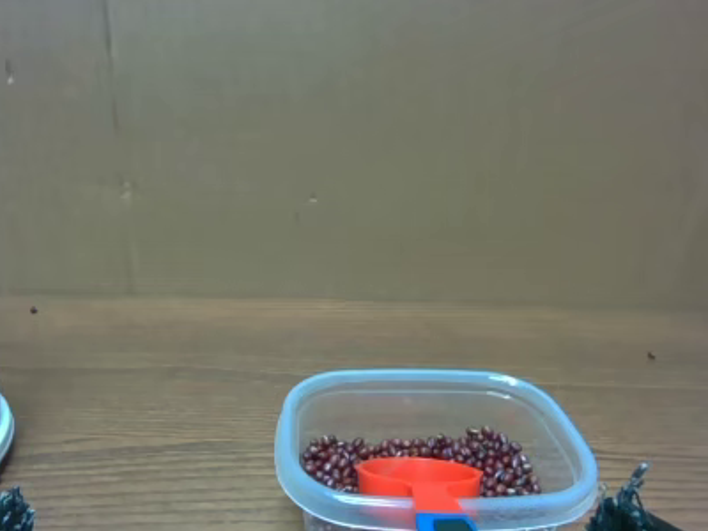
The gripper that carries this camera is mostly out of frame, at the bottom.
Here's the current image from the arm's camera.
Prompt: what's the forward distance to the orange scoop from the fingertips along the gripper's pointing direction
Response: 17.6 cm.

Prompt: Gripper needs to go left or right to reach the orange scoop?
Response: Right.

